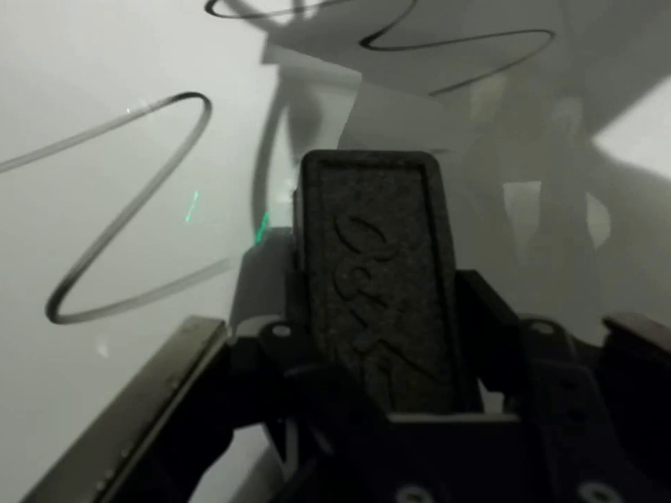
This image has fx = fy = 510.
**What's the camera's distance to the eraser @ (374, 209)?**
approx. 17.2cm

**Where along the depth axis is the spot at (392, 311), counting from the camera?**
approx. 15.4cm

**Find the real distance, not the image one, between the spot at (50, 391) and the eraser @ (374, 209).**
approx. 12.9cm

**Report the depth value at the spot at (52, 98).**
approx. 22.7cm

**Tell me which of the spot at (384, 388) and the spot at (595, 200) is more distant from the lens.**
the spot at (595, 200)

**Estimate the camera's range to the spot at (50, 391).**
approx. 17.2cm

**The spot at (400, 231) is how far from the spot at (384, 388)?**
approx. 5.2cm

